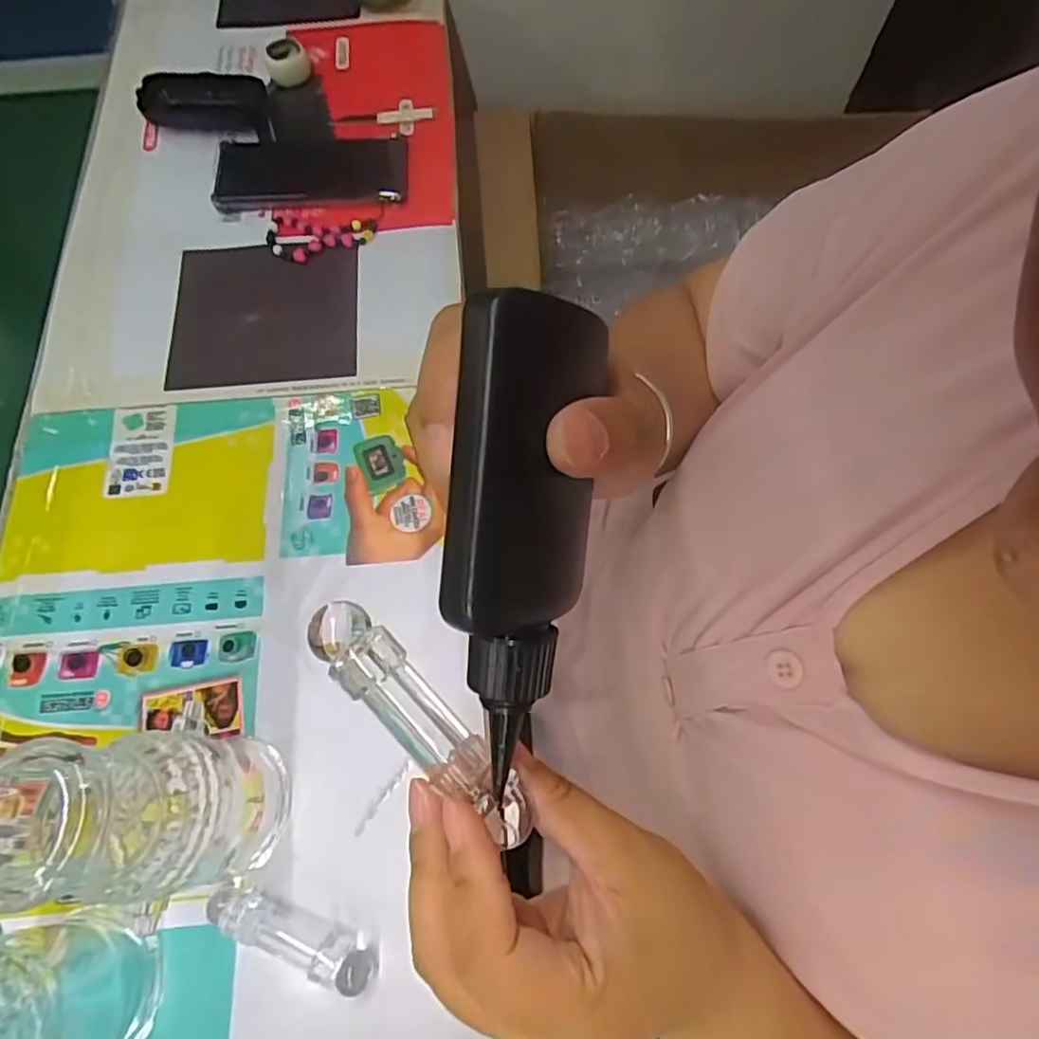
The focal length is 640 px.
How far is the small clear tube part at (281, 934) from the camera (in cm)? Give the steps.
Edge pixels: (210, 898), (374, 975)
Actual size ≈ 9.8 cm
Size in pixels = √((374 - 210)² + (975 - 898)²) = 181 px
Distance from the camera = focal length · actual size / size in pixels = 640 · 9.8 / 181 = 34.7 cm
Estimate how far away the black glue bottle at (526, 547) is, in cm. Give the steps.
Edge pixels: (539, 292), (496, 802)
Actual size ≈ 14.7 cm
Size in pixels = √((539 - 496)² + (802 - 292)²) = 512 px
Distance from the camera = focal length · actual size / size in pixels = 640 · 14.7 / 512 = 18.4 cm
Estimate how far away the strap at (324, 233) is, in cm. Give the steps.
Edge pixels: (266, 236), (376, 234)
Actual size ≈ 9.3 cm
Size in pixels = √((376 - 266)² + (236 - 234)²) = 110 px
Distance from the camera = focal length · actual size / size in pixels = 640 · 9.3 / 110 = 54.1 cm
